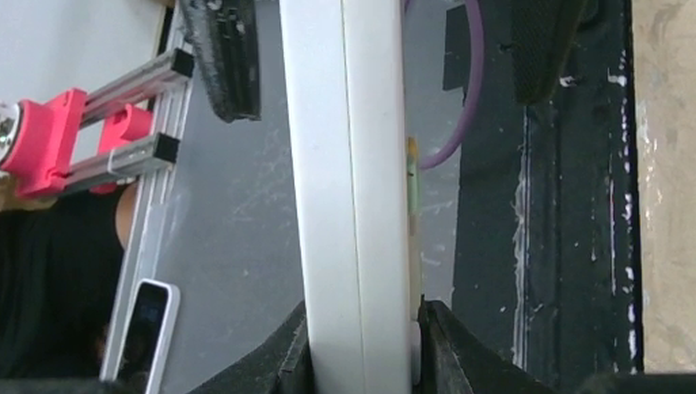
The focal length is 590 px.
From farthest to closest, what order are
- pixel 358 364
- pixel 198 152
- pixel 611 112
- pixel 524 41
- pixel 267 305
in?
1. pixel 198 152
2. pixel 267 305
3. pixel 611 112
4. pixel 524 41
5. pixel 358 364

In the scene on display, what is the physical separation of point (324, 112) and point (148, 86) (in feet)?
2.290

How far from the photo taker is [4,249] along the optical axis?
0.967 m

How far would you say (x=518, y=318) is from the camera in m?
0.332

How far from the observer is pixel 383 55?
0.091 m

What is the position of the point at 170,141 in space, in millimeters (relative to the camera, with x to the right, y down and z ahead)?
(-201, -63, 680)

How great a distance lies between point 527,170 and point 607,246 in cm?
6.8

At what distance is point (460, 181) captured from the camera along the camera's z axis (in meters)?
0.385

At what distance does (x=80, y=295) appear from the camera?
908 millimetres

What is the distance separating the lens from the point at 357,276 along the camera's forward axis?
3.98 inches

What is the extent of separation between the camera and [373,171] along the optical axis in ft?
0.316

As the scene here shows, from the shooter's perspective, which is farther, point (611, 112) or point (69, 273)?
point (69, 273)

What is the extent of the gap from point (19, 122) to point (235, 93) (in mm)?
860

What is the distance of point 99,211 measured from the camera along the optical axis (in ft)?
2.872

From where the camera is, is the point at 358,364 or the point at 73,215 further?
the point at 73,215

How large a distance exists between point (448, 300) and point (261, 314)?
196mm

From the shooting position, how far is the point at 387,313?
102 mm

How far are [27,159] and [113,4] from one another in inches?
71.49

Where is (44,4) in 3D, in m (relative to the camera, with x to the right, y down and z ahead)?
(-1.151, -0.729, 2.266)

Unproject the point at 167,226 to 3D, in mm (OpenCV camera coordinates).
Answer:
(-198, 32, 662)

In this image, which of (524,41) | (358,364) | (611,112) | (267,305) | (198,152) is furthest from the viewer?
(198,152)

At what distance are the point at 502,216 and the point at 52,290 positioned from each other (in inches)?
31.00

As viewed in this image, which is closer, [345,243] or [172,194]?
[345,243]
